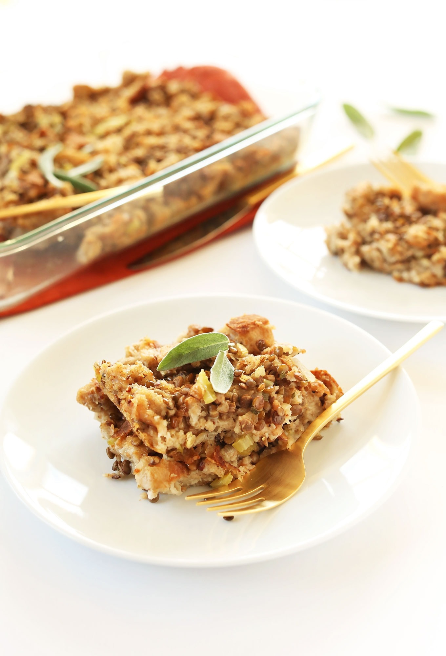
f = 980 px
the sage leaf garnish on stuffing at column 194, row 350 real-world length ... 0.037m
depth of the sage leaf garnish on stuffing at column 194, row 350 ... 0.475m
